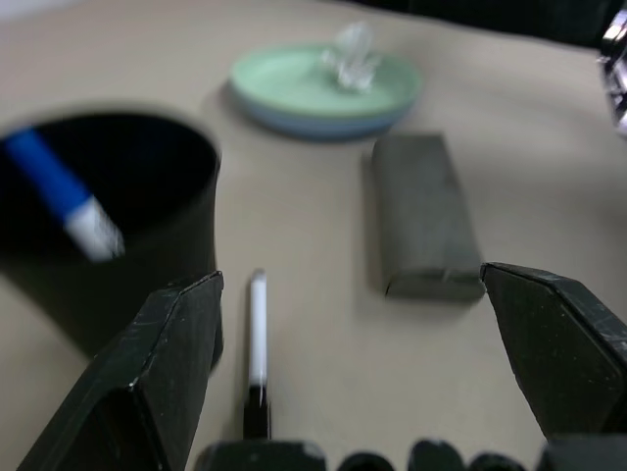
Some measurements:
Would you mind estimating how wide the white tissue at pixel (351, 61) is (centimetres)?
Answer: ~5.7 cm
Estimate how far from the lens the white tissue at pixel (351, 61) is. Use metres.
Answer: ~0.409 m
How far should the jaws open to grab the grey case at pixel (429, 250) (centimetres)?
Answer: ~6.0 cm
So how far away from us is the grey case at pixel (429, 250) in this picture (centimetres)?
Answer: ~23.5 cm
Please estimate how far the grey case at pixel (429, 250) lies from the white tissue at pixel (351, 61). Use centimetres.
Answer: ~26.4 cm
